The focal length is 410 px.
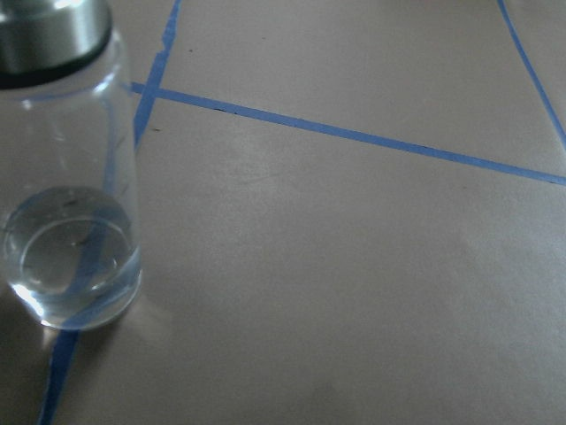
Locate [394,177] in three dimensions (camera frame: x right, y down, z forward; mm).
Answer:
(89, -27, 327)

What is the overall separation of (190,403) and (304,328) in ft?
0.242

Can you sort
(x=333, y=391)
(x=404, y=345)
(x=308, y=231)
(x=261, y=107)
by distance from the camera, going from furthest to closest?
(x=261, y=107), (x=308, y=231), (x=404, y=345), (x=333, y=391)

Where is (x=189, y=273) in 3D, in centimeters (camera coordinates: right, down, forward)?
(-5.5, 3.6, 23.9)

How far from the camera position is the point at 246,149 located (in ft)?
0.988

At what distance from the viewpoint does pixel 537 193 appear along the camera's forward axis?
36.5 centimetres

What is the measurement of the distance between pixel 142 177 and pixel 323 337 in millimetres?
151

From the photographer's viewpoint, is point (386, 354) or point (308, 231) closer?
point (386, 354)

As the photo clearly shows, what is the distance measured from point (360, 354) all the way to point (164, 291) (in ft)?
0.389

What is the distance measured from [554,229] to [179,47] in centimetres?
35.0

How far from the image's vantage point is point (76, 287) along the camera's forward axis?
7.65 inches

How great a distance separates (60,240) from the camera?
0.614 feet

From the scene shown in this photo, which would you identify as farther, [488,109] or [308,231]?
[488,109]

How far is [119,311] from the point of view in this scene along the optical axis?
0.708ft

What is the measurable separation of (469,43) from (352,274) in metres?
0.364

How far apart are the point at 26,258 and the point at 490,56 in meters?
0.506

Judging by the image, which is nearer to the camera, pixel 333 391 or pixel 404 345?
pixel 333 391

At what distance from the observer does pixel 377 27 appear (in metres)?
0.446

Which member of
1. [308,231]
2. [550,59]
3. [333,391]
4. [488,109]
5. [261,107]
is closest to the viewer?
[333,391]

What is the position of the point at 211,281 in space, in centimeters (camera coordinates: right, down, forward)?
(-4.2, 4.1, 24.0)

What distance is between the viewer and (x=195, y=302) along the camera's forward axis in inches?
9.06

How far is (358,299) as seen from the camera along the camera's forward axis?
0.850 feet

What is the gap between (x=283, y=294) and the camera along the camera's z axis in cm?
24.7
